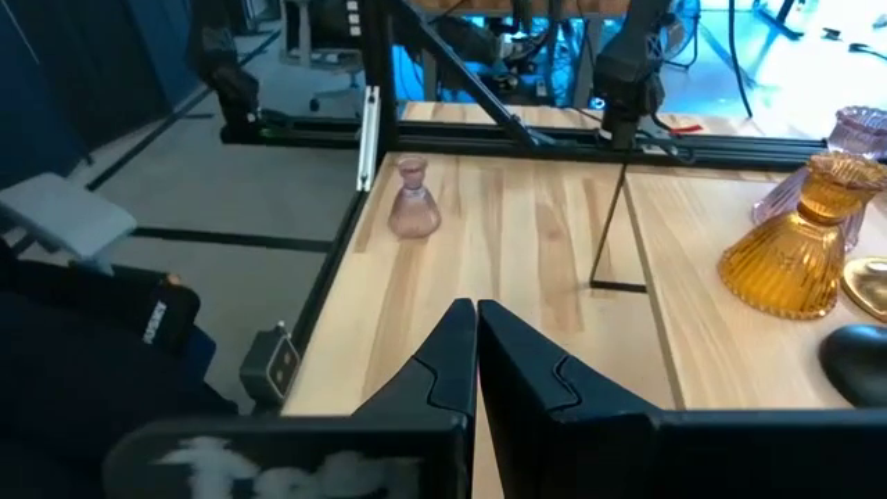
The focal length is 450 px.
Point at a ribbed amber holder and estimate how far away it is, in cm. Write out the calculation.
Location: (780, 268)
Edge pixels: (765, 310), (834, 153)
Span in the image = √((834 − 765)² + (310 − 153)²) = 171 px
True span ≈ 10.1 cm
Depth = focal length × true span ÷ span in the image = 450 × 10.1 ÷ 171 = 26.6 cm
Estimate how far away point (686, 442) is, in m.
0.034
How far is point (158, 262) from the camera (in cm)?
172.2
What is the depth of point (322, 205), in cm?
198.5
